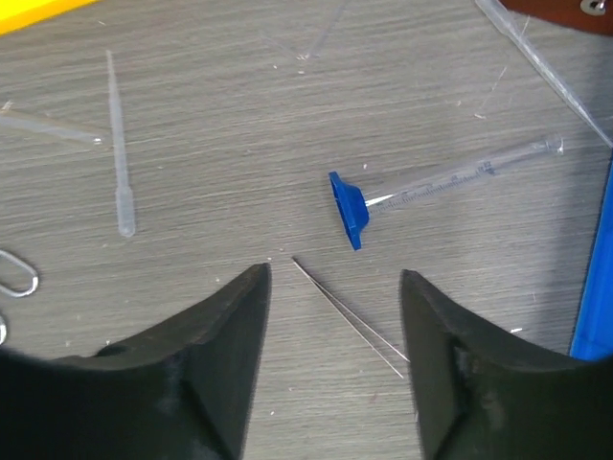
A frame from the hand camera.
The 3D distance between the point at (58,142) and the point at (127,332) comes to 0.168 metres.
The point at (301,80) and the point at (25,238) sit about 0.263 metres from each other.
The z-distance from the camera to the point at (441,248) is 0.308 metres.
Along the camera's viewing axis, the point at (301,80) is 0.330 metres out.
The point at (127,332) is at a depth of 0.344 metres.
Of the point at (467,144) and the point at (58,142), the camera is closer to the point at (467,144).
From the viewpoint of this photo, the point at (25,238) is 0.361 metres away.
